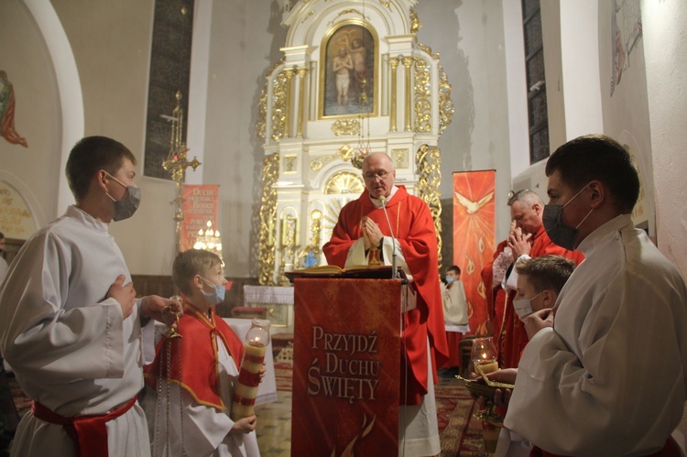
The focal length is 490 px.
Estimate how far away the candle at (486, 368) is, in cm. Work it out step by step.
Endpoints: (476, 365), (498, 365)
Real size ≈ 9.4 cm
Apparent size = 498 - 476 = 22 px
Distance = focal length × real size / apparent size = 490 × 9.4 / 22 = 209.4 cm
